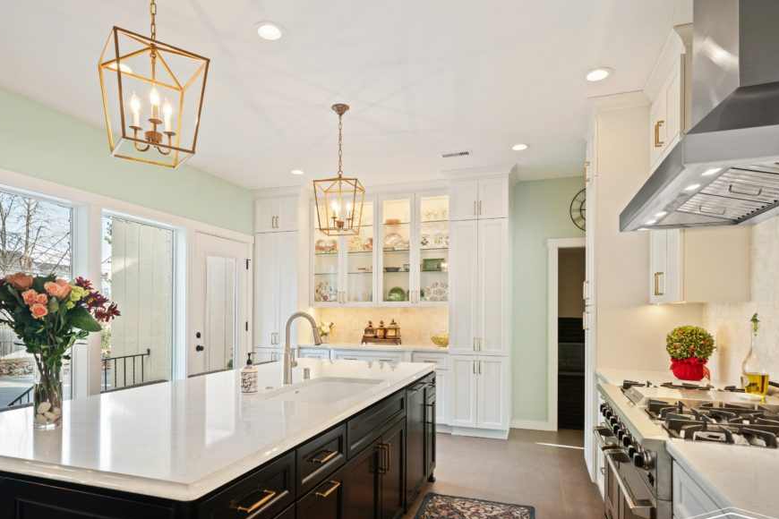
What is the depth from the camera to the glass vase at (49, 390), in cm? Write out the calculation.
Opposite edges: (46, 361), (46, 427)
True size across the line of sight: about 22.9 cm
Size in pixels = 427 - 361 = 66 px
Focal length: about 460 px
Distance = focal length * true size / size in pixels = 460 * 22.9 / 66 = 159.6 cm
